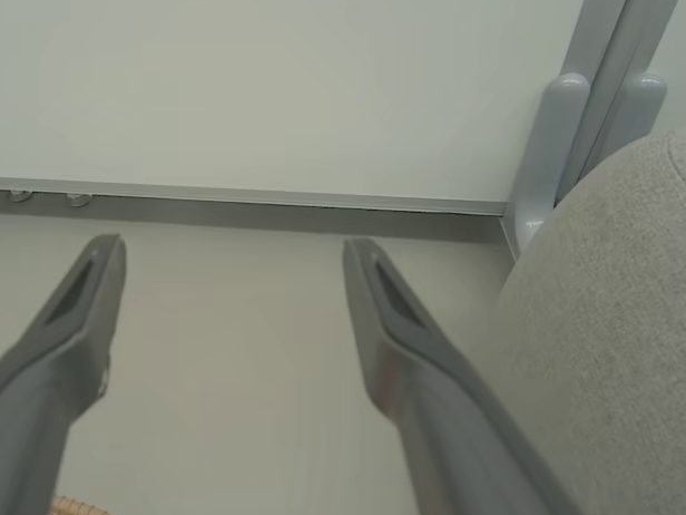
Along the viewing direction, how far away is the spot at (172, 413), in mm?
514 millimetres
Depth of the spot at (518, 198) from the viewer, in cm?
64 centimetres
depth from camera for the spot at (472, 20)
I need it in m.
0.52 metres
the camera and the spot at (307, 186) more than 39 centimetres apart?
yes
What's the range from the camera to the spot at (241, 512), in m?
0.46 metres
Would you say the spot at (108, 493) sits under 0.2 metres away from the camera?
no
